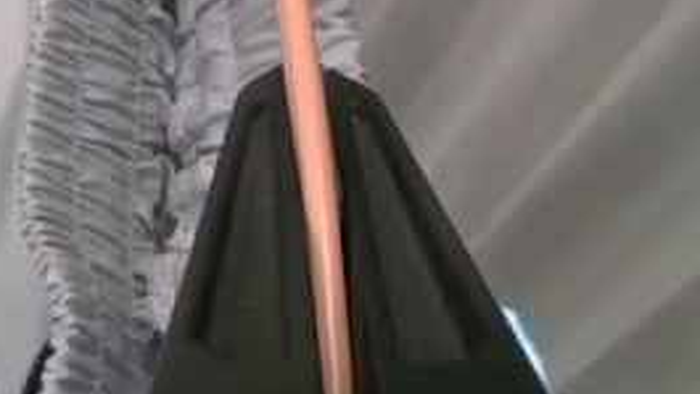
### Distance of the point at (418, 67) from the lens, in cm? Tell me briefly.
From where the picture was taken, the point at (418, 67) is about 157.9 cm away.

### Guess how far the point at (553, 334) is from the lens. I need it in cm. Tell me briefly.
Relative to the camera, the point at (553, 334) sits at a depth of 149.3 cm.

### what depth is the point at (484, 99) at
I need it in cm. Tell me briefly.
Seen from the camera, the point at (484, 99) lies at a depth of 147.4 cm.

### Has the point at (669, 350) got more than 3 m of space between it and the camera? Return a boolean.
False

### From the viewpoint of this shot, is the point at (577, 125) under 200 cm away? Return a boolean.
True

